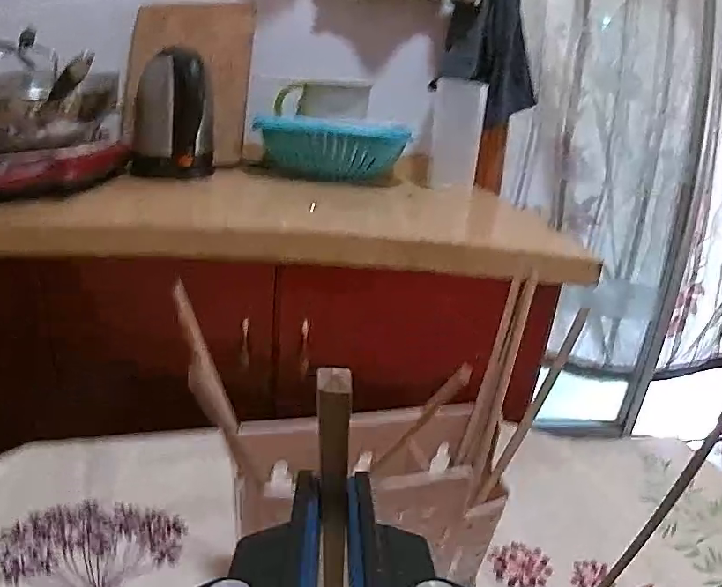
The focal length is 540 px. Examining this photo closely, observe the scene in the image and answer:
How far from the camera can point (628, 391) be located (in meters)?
1.644

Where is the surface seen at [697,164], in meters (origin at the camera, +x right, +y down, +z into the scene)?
(0.993, -0.408, 1.355)

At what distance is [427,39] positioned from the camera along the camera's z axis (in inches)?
42.77

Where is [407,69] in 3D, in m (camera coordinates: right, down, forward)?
(0.104, -0.488, 1.106)

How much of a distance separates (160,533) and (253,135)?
0.857m

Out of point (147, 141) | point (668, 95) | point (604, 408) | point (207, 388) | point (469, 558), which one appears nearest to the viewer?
point (207, 388)

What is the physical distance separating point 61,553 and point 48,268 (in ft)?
1.249

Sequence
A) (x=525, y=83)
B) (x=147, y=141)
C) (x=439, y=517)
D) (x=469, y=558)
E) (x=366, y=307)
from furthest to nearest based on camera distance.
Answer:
(x=525, y=83)
(x=147, y=141)
(x=366, y=307)
(x=469, y=558)
(x=439, y=517)

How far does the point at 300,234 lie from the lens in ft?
2.008

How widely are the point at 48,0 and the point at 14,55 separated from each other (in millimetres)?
398

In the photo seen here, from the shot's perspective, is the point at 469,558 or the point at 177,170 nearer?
the point at 469,558

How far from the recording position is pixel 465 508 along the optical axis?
31.6cm

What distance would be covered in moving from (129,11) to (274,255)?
0.785 m

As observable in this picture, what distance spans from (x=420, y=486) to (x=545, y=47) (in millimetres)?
1403

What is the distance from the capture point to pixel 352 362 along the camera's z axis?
69.8cm

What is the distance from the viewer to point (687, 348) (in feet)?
5.762

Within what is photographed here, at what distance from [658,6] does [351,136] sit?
1192 millimetres

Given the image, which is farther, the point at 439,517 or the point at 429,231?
the point at 429,231

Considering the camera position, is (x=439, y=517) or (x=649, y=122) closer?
(x=439, y=517)

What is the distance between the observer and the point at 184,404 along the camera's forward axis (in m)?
0.691

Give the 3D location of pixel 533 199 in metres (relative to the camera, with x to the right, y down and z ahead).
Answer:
(0.494, -0.276, 1.491)

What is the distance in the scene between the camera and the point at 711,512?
48.1 centimetres

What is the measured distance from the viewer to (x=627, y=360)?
1.658 m
